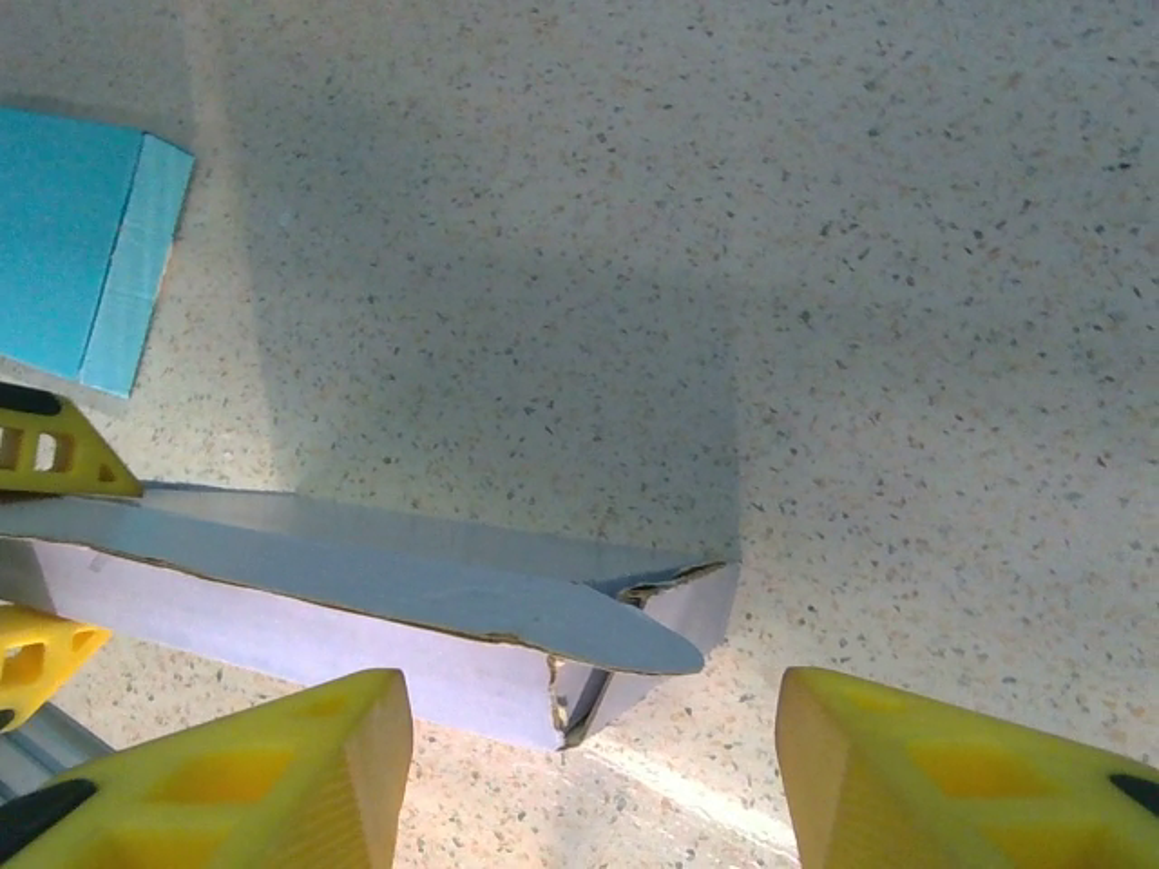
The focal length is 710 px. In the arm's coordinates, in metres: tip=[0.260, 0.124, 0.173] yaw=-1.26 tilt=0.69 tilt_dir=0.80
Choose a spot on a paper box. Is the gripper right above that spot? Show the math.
Paper box: pixel (526, 638)
Going straight down, the gripper lands at: (764, 602)
Offset right in the image ~ -0.016 m
Offset up in the image ~ 0.006 m, after correcting for the viewing angle (in raw pixels, the point is below the landing spot)
Image right, in the arm's axes = (cos(yaw), sin(yaw)) = (cos(-1.26), sin(-1.26)) = (0.306, -0.952)
Image up, in the arm's axes = (-sin(yaw), cos(yaw)) = (0.952, 0.306)
Move = offset right * image right + offset up * image up = -0.016 * (0.306, -0.952) + 0.006 * (0.952, 0.306) = (0.001, 0.017) m
Goal = tip + move = (0.260, 0.124) + (0.001, 0.017) = (0.261, 0.141) m
Distance to move = sqrt(0.001**2 + 0.017**2) = 0.017 m
Lined up (within 0.02 m)? 0.017 < 0.02, so yes
